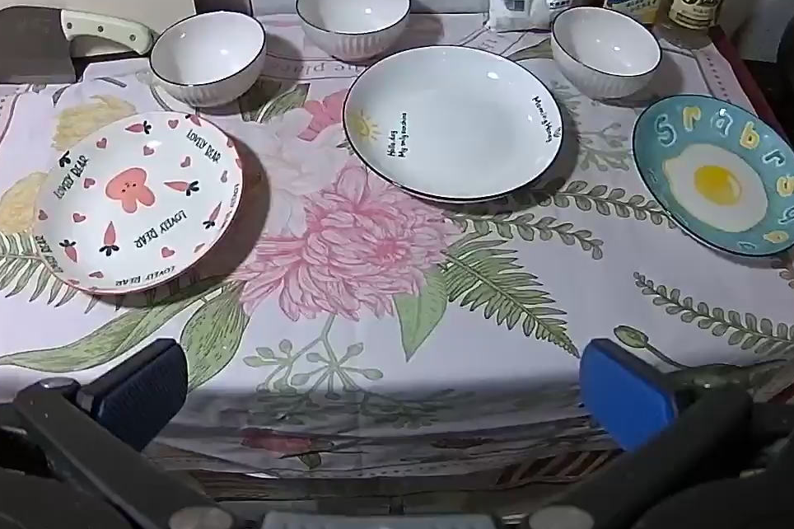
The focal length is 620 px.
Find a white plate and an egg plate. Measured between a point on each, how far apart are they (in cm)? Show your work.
White plate: pixel (456, 122), depth ≈ 58.8 cm
Egg plate: pixel (723, 174), depth ≈ 54.4 cm
Gap across the image ≈ 27.3 cm
Depth gap = 58.8 - 54.4 = 4.4 cm
Straight-line distance = √(gap across the image² + depth gap²) = √(27.3² + 4.4²) = 27.7 cm
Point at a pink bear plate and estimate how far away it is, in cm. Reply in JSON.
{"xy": [137, 201], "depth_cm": 53.1}
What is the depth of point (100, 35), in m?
0.62
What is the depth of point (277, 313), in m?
0.47
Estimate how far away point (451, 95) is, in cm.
60.9
